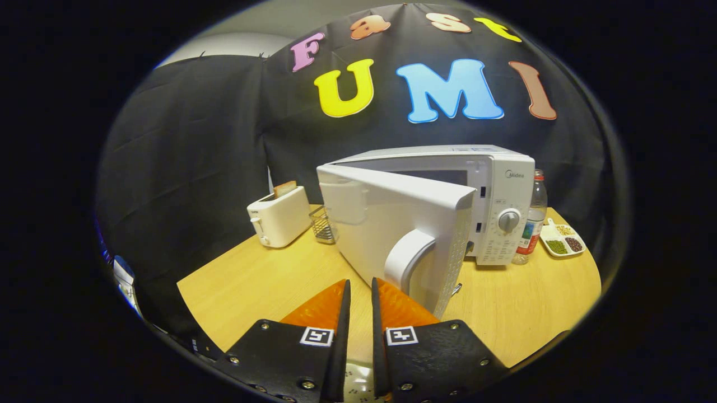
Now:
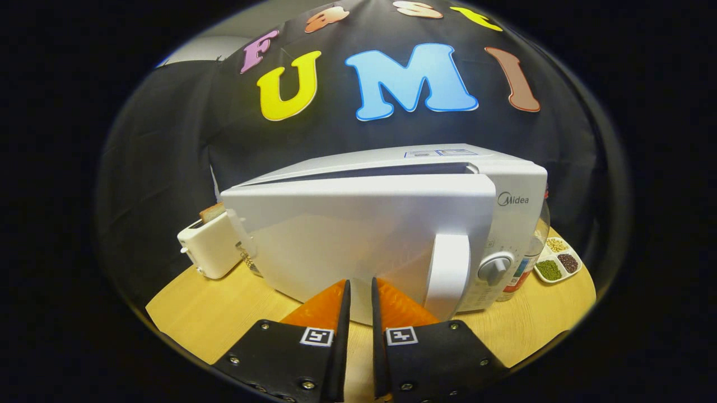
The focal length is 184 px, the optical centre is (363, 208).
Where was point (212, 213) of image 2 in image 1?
[284, 189]
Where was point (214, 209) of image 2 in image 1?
[286, 186]
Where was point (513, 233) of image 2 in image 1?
[517, 196]
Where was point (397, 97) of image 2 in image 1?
[440, 105]
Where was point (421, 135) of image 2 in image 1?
[460, 137]
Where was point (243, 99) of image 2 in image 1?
[300, 95]
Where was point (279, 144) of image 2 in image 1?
[339, 138]
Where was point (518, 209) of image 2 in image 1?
[518, 180]
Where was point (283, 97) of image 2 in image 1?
[343, 97]
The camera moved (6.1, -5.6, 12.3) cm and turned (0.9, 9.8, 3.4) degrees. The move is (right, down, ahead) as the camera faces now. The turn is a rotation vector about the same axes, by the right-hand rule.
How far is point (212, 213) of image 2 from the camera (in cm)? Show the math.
Match in image 1: (284, 189)
Lens distortion: too large to triangulate
Depth ≈ 37.7 cm
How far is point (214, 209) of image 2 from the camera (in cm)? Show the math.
Match in image 1: (286, 186)
Lens distortion: too large to triangulate
Depth ≈ 38.7 cm
